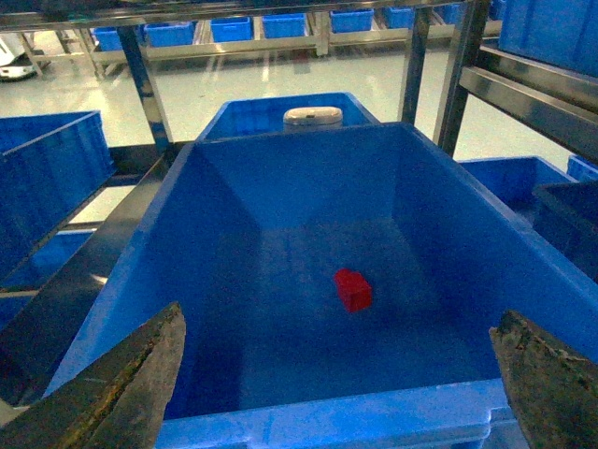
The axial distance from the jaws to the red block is 0.301 metres.
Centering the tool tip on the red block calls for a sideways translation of 0.048 metres right.
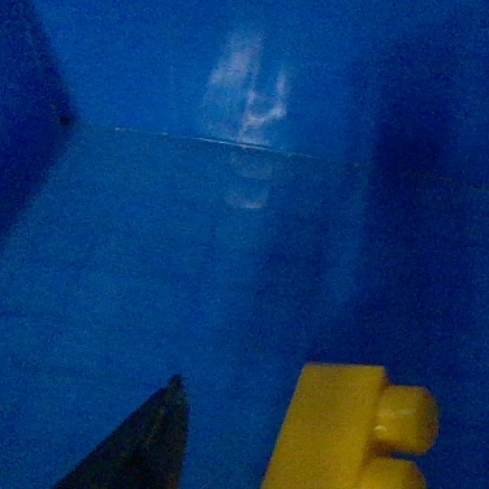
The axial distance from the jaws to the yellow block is 0.057 metres.
